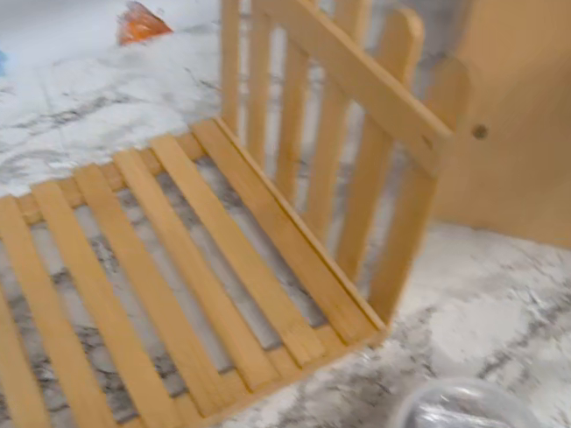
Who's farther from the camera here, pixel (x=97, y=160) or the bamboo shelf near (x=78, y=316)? pixel (x=97, y=160)
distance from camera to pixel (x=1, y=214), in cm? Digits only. 38.7
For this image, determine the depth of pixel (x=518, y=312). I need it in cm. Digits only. 39.5
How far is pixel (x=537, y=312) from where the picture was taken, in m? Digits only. 0.397
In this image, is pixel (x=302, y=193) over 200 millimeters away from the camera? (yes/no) Yes.
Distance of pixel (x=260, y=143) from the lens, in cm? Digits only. 43.0
